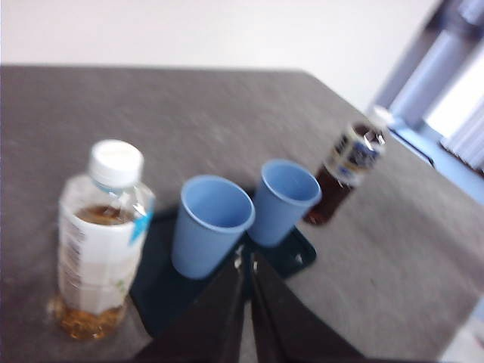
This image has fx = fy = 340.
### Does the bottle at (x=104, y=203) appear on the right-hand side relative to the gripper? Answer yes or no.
No

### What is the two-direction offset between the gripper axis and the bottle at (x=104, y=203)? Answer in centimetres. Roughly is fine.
10 centimetres left, 3 centimetres down

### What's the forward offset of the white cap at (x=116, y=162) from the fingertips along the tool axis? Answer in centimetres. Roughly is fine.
11 centimetres

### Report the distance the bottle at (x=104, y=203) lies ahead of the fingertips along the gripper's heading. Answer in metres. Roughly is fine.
0.11 metres

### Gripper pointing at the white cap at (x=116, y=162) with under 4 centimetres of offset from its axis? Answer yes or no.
No

